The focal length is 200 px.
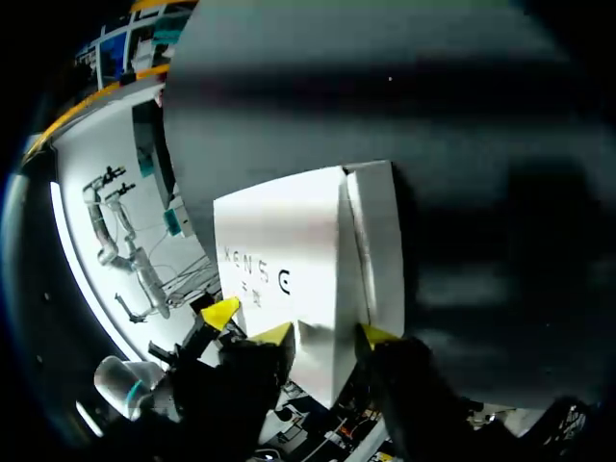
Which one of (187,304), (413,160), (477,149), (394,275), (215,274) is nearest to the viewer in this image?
(477,149)

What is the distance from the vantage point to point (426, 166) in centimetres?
9.1

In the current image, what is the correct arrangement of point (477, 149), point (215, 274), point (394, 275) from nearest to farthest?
point (477, 149) → point (394, 275) → point (215, 274)

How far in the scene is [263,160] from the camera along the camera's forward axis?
0.586 ft

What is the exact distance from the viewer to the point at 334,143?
0.121m

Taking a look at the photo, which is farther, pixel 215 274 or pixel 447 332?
pixel 215 274

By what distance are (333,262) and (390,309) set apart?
6.1 cm

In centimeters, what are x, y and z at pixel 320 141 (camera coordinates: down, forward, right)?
(-7.4, 12.7, -0.1)

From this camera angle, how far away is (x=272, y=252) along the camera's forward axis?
126 millimetres

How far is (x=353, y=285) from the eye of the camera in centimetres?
10.1

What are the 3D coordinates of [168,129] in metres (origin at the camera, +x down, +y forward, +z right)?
(-0.365, 0.410, -0.476)

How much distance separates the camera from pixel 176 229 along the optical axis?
7.066 ft

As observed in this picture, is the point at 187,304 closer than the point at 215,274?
No

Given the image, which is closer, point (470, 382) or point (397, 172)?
point (397, 172)

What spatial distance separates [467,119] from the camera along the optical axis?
6.3 cm

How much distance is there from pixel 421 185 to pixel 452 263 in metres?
0.051

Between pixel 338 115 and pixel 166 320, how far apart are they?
351.1 centimetres

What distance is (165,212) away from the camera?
6.631 ft

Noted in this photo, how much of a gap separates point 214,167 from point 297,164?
19.8cm

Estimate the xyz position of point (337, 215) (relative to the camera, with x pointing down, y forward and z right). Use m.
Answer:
(-0.014, 0.087, 0.007)

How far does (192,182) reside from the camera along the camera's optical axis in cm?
38.9

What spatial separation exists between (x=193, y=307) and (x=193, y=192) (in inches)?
64.93
